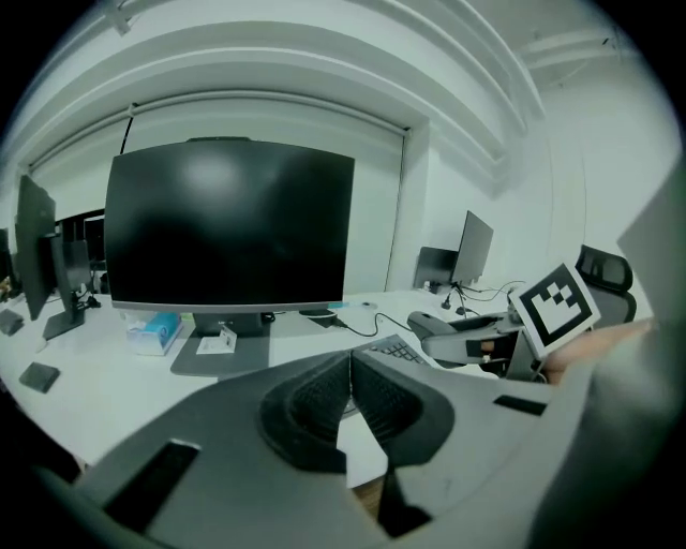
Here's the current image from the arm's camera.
<question>Distance of the spot at <262, 354> from camera < 50 cm?</question>
<answer>Yes</answer>
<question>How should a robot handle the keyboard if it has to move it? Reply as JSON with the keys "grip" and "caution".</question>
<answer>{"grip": "hold it gently by its edges and keep it level", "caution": "avoid pressing the keys or tugging any cable"}</answer>
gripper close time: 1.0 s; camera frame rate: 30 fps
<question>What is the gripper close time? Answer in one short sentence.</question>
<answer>The gripper close time is 1.0 s.</answer>
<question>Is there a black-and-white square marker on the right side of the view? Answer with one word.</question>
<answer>Yes</answer>
<question>I'm checking: the big dark monitor seen at <230, 226> further than 60 cm from the camera?</question>
<answer>No</answer>
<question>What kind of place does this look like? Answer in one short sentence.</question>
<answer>It looks like an office with white desks.</answer>
